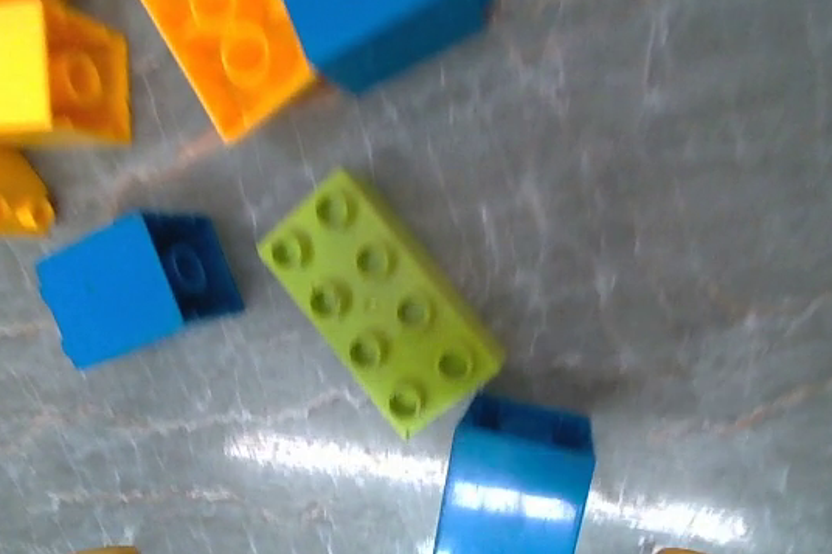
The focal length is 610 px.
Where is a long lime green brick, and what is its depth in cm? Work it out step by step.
Position in the image: (346, 258)
Endpoints: (303, 205), (458, 401)
Span in the image = √((458 - 303)² + (401 - 205)²) = 250 px
Physical span ≈ 6.1 cm
Distance from the camera = focal length × physical span / span in the image = 610 × 6.1 / 250 = 14.9 cm
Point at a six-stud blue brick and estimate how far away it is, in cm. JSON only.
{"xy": [364, 33], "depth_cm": 12.9}
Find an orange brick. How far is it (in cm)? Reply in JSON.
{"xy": [228, 33], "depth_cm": 15.0}
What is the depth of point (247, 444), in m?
0.190
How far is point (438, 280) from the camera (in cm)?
15.5
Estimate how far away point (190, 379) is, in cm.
19.2
